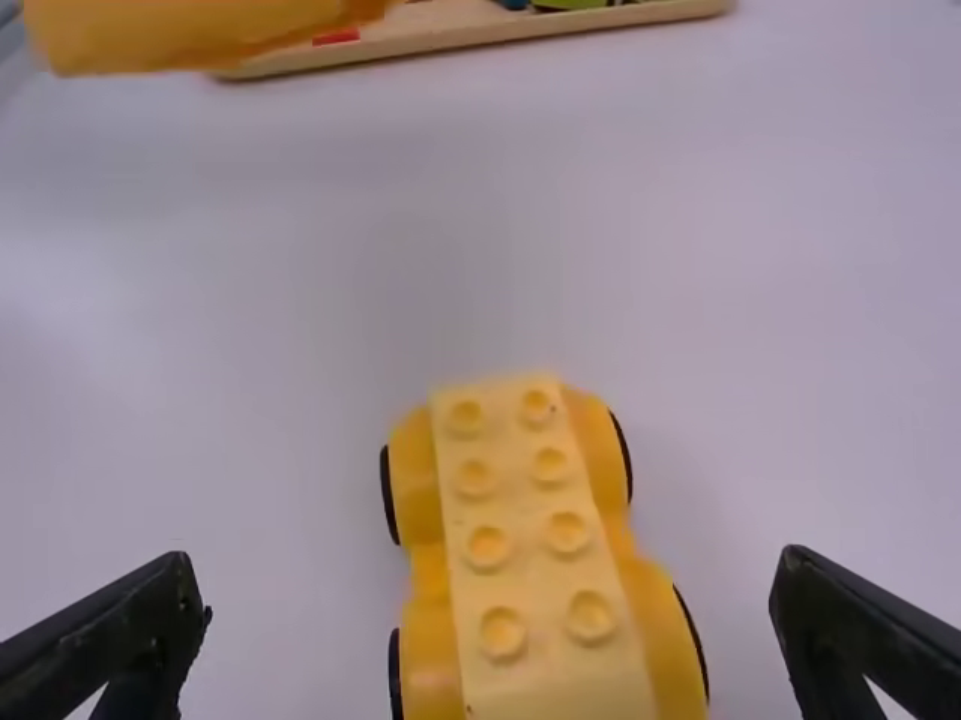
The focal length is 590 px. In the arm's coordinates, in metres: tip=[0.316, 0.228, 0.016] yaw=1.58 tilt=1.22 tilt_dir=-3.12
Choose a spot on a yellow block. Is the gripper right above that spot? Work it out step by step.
Yellow block: pixel (548, 641)
Spot straight below the gripper: (491, 622)
Error right in the picture ≈ 0.010 m
Error up in the picture ≈ -0.003 m
Picture right, in the arm's axes = (cos(yaw), sin(yaw)) = (cos(1.58), sin(1.58)) = (-0.009, 1.000)
Picture up, in the arm's axes = (-sin(yaw), cos(yaw)) = (-1.000, -0.009)
Move = error right · picture right + error up · picture up = 0.010 · (-0.009, 1.000) + (-0.003) · (-1.000, -0.009) = (0.003, 0.010) m
Goal = tip + move = (0.316, 0.228) + (0.003, 0.010) = (0.319, 0.238) m
Length of the move = √(0.003² + 0.010²) = 0.010 m
Lined up (within 0.02 m)? 0.010 < 0.02, so yes
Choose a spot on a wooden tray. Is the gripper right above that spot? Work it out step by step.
Wooden tray: pixel (415, 29)
Spot straight below the gripper: (491, 622)
Error right in the picture ≈ -0.051 m
Error up in the picture ≈ 0.421 m
Picture right, in the arm's axes = (cos(yaw), sin(yaw)) = (cos(1.58), sin(1.58)) = (-0.009, 1.000)
Picture up, in the arm's axes = (-sin(yaw), cos(yaw)) = (-1.000, -0.009)
Move = error right · picture right + error up · picture up = -0.051 · (-0.009, 1.000) + 0.421 · (-1.000, -0.009) = (-0.421, -0.055) m
Goal = tip + move = (0.316, 0.228) + (-0.421, -0.055) = (-0.105, 0.173) m
Length of the move = √((-0.421)² + (-0.055)²) = 0.425 m
Lined up (within 0.02 m)? 0.425 ≥ 0.02, so no
